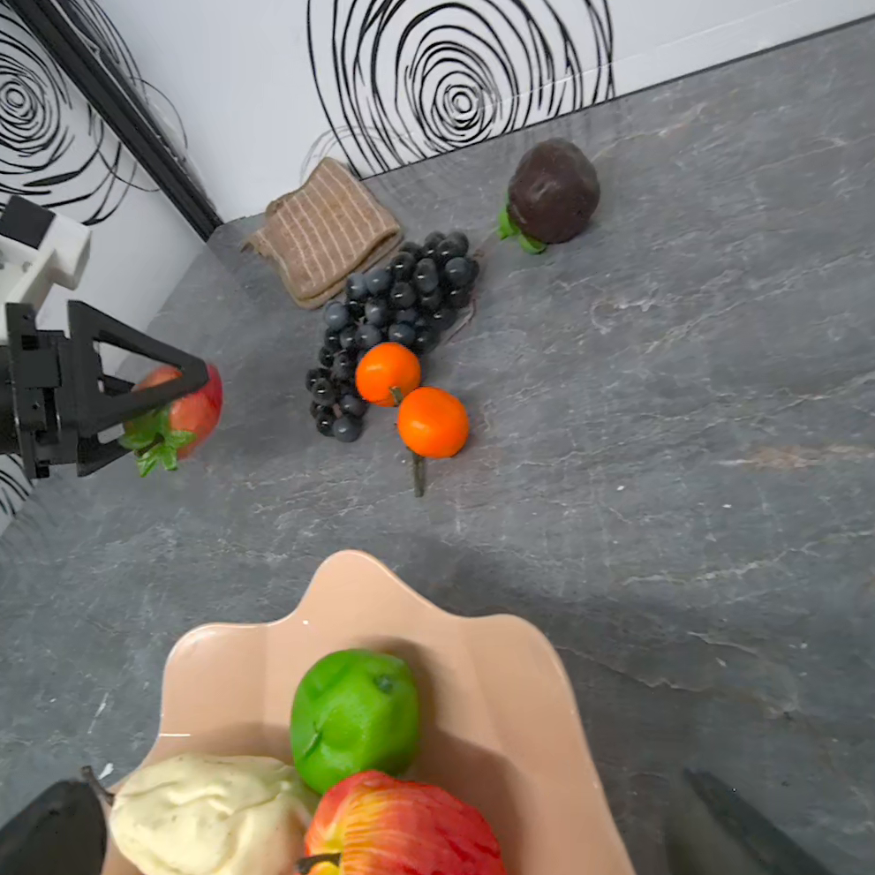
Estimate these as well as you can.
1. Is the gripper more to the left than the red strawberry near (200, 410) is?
No
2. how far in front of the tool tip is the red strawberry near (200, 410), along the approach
Roughly 29 cm.
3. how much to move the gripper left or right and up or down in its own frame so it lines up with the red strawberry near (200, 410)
11 cm left, then 5 cm down.
